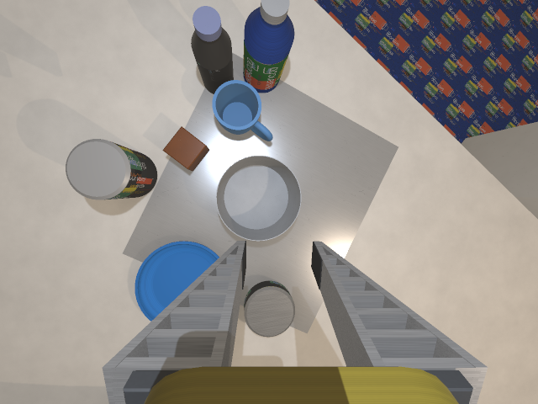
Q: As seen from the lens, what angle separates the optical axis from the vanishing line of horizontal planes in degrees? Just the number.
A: 83
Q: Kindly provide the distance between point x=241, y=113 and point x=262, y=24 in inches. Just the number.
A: 6.0
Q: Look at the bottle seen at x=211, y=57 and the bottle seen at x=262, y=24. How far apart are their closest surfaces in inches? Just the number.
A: 0.7
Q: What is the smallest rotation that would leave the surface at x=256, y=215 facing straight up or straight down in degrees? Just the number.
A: 0
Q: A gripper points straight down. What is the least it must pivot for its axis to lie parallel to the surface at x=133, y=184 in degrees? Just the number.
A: 0
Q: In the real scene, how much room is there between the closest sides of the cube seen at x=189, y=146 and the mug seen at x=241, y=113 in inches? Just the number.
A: 1.5
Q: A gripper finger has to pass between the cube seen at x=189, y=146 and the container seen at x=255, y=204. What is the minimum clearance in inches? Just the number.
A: 1.9
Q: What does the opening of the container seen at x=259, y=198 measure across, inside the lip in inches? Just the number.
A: 4.9
